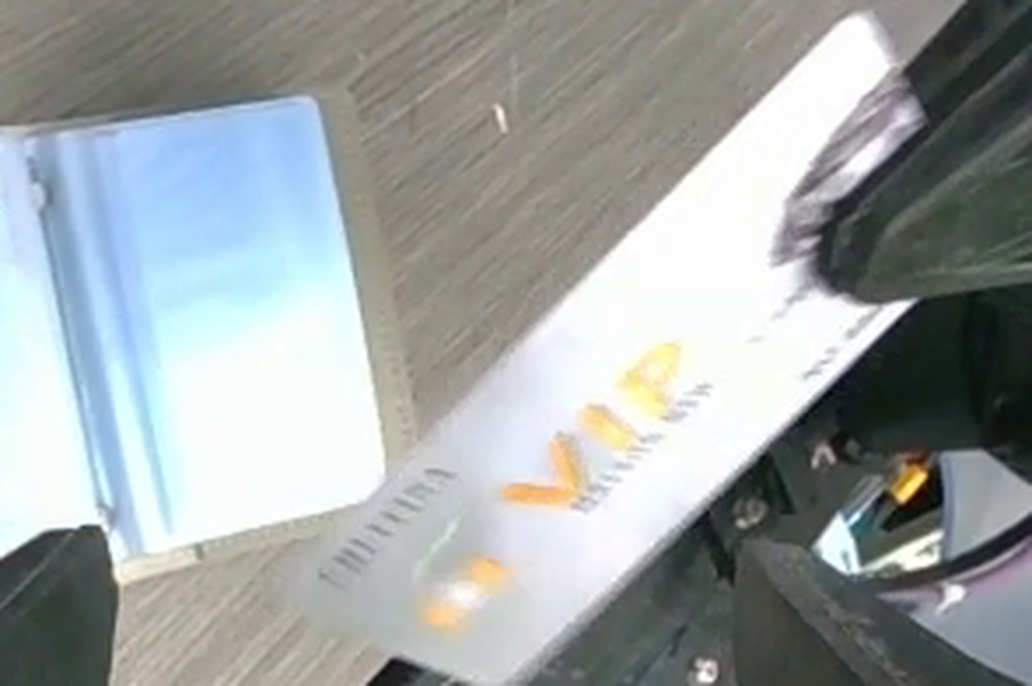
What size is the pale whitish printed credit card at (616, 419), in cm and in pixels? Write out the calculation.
Real size ≈ 8.7 cm
Opposite edges: (381, 650), (916, 125)
Size in the image = √((916 - 381)² + (650 - 125)²) = 750 px
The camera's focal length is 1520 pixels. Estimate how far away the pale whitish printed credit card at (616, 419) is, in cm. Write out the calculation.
Depth = focal length · real size / size in the image = 1520 · 8.7 / 750 = 17.6 cm
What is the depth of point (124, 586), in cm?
34.4
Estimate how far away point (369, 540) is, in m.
0.176
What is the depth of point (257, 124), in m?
0.338
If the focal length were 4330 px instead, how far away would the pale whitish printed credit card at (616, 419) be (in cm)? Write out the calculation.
Depth = focal length · real size / size in the image = 4330 · 8.7 / 750 = 50.2 cm
